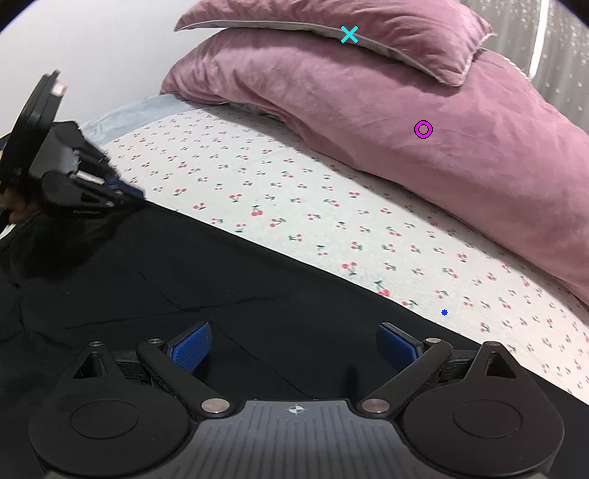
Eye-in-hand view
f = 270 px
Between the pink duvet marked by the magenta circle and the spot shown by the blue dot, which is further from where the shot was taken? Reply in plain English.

Comparing the spot shown by the blue dot with the pink duvet marked by the magenta circle, the object at greater depth is the pink duvet marked by the magenta circle.

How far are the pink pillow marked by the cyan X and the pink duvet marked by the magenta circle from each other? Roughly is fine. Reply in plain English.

A straight line from the pink pillow marked by the cyan X to the pink duvet marked by the magenta circle would be 7 inches long.

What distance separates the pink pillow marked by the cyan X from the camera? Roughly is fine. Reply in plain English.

Seen from the camera, the pink pillow marked by the cyan X lies at a depth of 11 inches.

